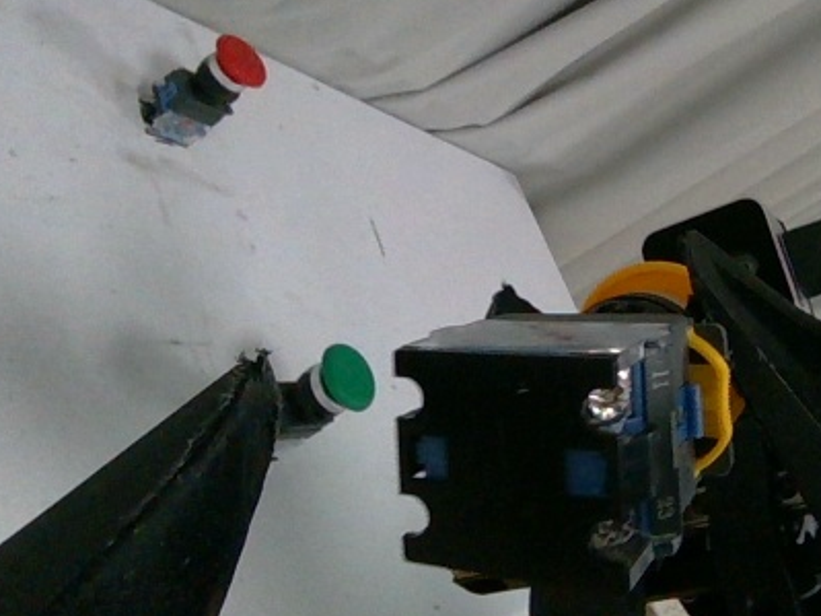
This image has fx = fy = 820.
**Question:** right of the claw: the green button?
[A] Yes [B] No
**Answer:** [B] No

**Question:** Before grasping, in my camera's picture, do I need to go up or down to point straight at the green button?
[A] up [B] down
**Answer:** [B] down

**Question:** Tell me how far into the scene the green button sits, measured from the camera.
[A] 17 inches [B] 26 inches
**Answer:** [A] 17 inches

